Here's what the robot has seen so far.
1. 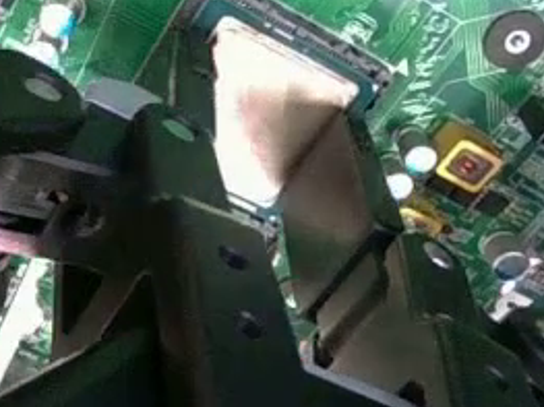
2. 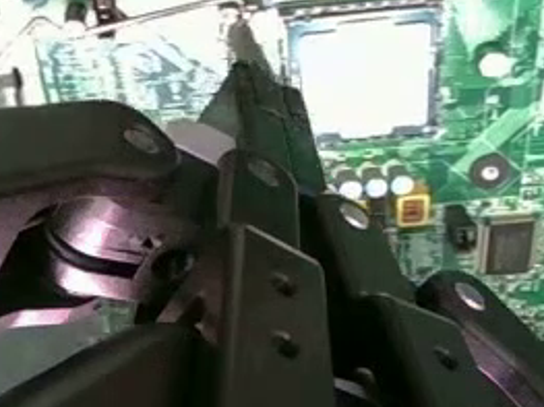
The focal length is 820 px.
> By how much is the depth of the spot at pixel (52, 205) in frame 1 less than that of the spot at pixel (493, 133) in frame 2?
13.5 centimetres
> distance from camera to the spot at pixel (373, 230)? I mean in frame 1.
About 12.8 centimetres
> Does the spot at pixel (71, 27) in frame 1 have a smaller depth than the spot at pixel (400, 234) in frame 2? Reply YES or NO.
YES
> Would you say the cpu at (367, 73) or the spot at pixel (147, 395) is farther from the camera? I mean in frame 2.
The cpu at (367, 73)
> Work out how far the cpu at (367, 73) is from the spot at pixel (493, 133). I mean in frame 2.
About 4.5 centimetres
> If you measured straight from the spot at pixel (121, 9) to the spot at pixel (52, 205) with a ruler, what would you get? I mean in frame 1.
About 5.5 centimetres
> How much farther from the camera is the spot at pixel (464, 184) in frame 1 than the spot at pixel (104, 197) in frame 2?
6.3 centimetres
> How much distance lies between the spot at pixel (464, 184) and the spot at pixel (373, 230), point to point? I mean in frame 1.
About 4.7 centimetres
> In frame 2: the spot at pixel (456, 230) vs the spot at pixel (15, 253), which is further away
The spot at pixel (456, 230)
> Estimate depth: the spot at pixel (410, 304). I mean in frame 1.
About 11.3 centimetres
